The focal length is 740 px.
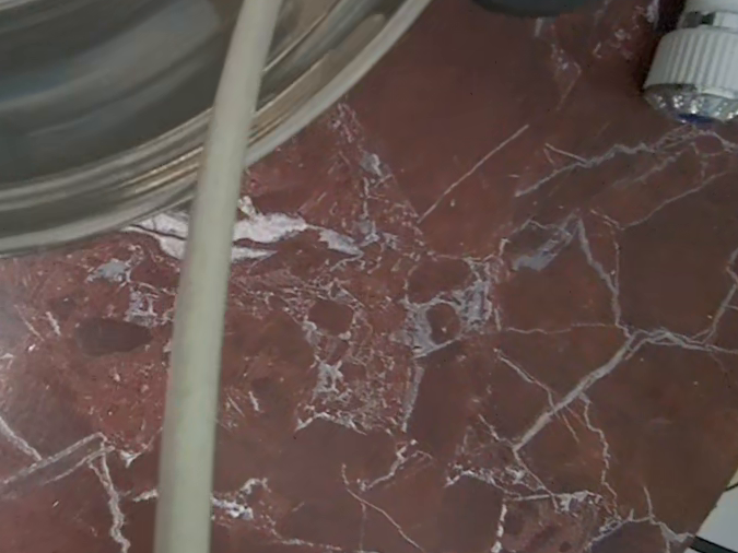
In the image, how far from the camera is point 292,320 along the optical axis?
0.307 meters

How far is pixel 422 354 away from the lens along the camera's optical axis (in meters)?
0.349

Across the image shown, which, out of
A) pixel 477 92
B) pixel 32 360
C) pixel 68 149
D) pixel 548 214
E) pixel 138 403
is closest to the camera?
pixel 68 149

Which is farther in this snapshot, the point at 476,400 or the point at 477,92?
the point at 476,400

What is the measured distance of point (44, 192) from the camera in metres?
0.135

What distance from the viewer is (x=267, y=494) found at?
1.080 ft

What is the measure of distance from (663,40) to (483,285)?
11.9cm

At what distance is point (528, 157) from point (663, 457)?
0.657 feet

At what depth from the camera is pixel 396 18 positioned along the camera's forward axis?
0.154m

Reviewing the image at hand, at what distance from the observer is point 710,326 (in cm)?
43.9

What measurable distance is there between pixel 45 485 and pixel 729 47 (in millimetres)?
315

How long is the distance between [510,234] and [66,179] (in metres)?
0.244

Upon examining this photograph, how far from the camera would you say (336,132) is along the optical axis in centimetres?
29.1

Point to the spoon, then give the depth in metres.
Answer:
[208, 245], 0.104 metres

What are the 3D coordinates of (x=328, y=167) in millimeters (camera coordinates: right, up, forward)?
(-18, 40, 294)

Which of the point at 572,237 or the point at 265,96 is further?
the point at 572,237

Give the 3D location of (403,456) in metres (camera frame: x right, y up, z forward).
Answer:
(0.012, -0.078, 0.363)

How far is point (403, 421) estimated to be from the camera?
0.355 meters
